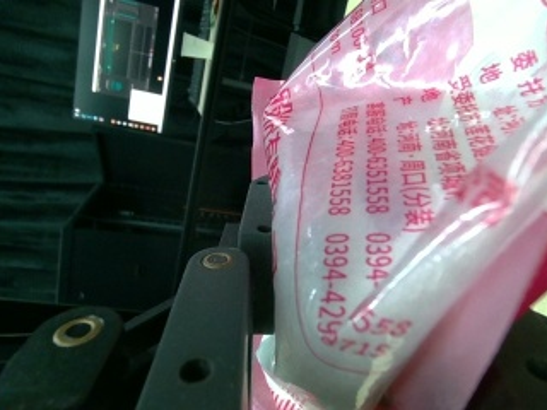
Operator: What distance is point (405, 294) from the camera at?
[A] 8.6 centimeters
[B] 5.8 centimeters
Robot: [B] 5.8 centimeters
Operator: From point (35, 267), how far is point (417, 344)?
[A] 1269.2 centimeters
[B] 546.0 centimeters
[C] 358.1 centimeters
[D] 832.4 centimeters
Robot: [C] 358.1 centimeters
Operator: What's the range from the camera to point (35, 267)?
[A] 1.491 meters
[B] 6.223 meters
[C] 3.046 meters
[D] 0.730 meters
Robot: [C] 3.046 meters
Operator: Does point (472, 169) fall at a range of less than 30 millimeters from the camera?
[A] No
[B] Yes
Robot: [A] No
